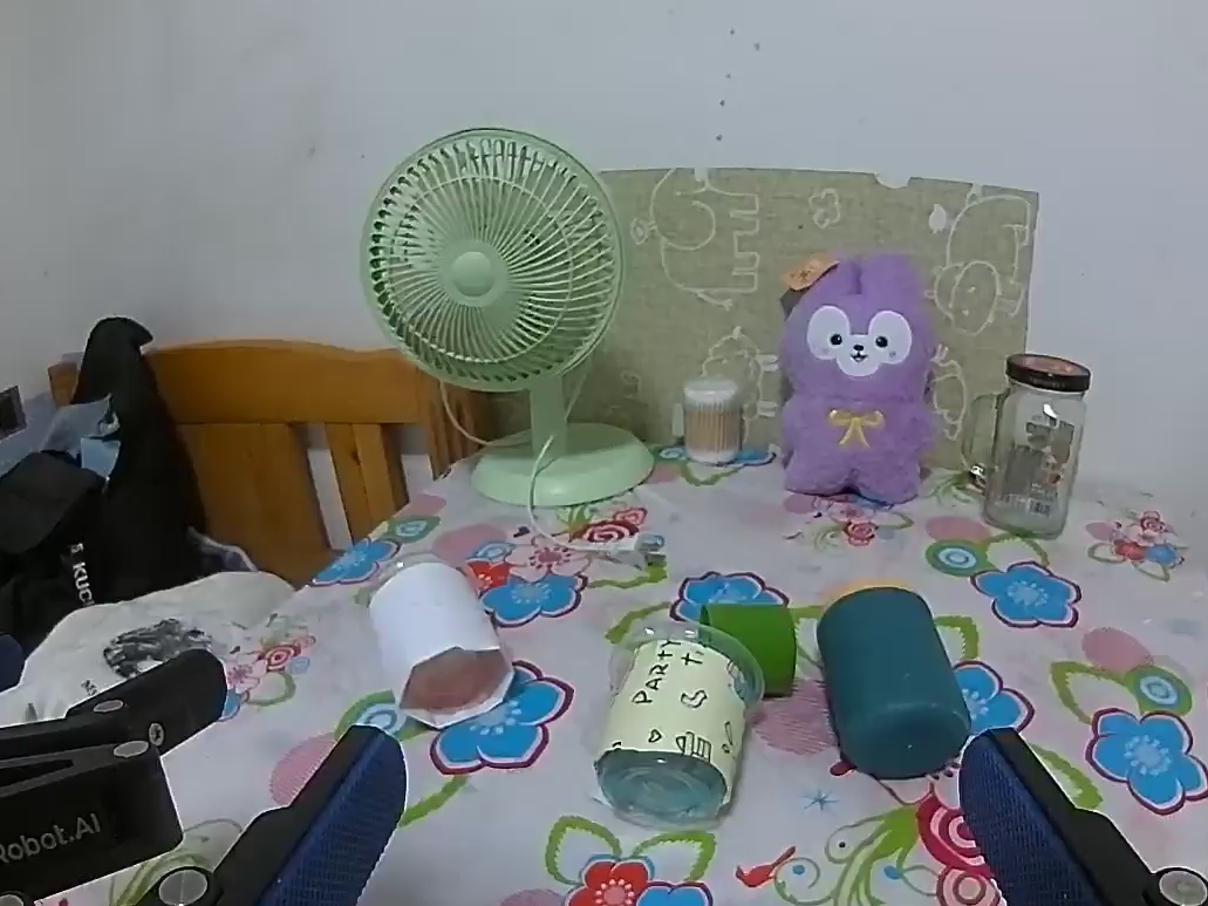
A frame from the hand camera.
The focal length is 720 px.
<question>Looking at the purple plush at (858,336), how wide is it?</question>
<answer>5 inches</answer>
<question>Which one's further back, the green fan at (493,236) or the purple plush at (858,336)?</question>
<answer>the purple plush</answer>
